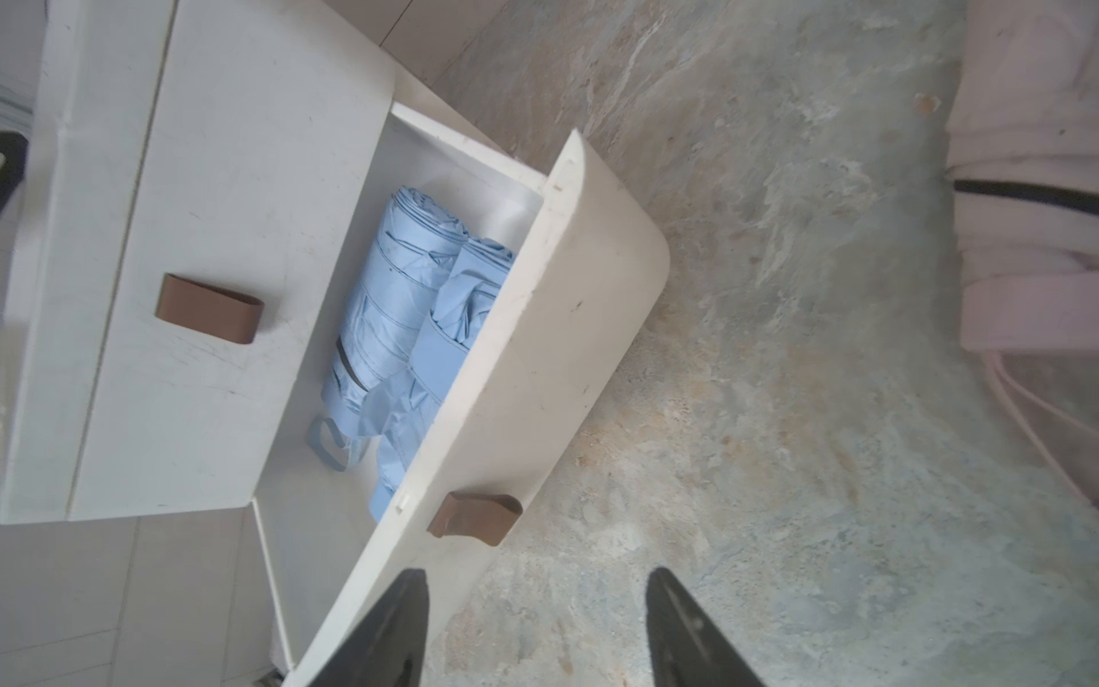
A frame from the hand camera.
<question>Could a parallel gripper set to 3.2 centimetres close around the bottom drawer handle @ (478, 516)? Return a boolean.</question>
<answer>True</answer>
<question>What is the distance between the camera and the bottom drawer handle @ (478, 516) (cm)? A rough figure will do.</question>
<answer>That's 16 centimetres.</answer>
